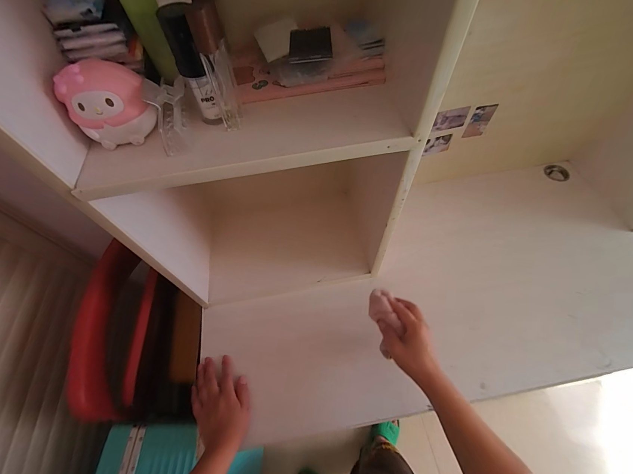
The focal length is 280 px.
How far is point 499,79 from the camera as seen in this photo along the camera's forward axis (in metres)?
0.583

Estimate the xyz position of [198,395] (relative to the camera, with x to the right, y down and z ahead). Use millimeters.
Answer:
(-230, 310, 542)

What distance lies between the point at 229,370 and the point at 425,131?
556mm

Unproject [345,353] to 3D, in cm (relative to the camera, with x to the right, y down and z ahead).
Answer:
(6.1, 25.1, 59.7)

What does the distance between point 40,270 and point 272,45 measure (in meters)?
0.778

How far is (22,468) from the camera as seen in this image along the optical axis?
1.882ft

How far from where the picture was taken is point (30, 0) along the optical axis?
28.7cm

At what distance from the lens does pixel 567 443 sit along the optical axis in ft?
3.519

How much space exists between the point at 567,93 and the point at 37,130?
1039 millimetres

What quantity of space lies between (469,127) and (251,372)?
0.748 m

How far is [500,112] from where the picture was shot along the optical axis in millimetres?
796

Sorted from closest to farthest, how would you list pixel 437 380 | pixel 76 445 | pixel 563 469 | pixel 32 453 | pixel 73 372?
pixel 437 380 → pixel 73 372 → pixel 32 453 → pixel 76 445 → pixel 563 469

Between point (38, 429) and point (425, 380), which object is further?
point (38, 429)

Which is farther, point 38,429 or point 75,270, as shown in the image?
point 75,270

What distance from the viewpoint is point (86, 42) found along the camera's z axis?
311 millimetres

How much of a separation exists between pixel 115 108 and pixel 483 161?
971 mm

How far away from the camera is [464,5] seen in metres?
0.214

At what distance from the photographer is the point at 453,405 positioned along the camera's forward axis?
39.2 cm

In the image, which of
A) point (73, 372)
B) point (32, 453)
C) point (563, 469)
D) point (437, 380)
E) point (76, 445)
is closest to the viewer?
point (437, 380)

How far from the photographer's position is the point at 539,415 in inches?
43.83

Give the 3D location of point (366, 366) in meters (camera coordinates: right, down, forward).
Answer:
(0.103, 0.269, 0.577)

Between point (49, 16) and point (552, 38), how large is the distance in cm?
79.1

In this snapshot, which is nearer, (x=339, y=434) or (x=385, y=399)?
(x=385, y=399)
